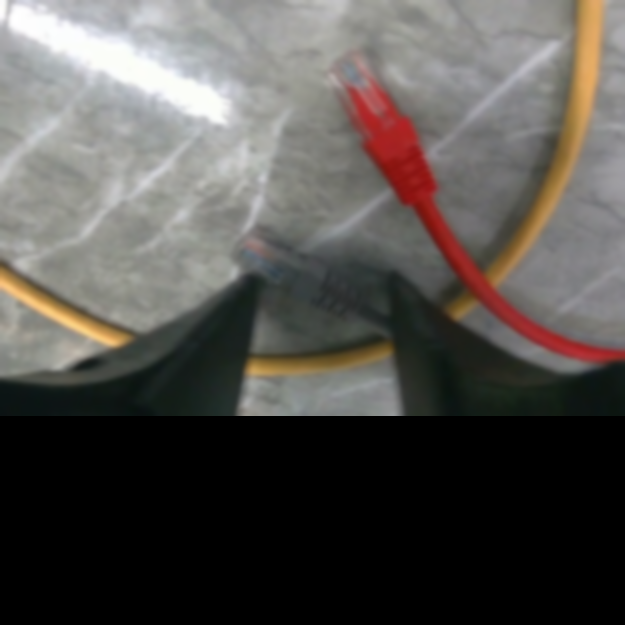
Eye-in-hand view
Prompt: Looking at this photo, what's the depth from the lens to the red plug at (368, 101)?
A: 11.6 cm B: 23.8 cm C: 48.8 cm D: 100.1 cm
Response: A

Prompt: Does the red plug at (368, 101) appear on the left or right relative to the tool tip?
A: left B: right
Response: B

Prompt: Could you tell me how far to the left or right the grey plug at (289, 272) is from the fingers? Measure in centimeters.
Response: left 0.9 cm

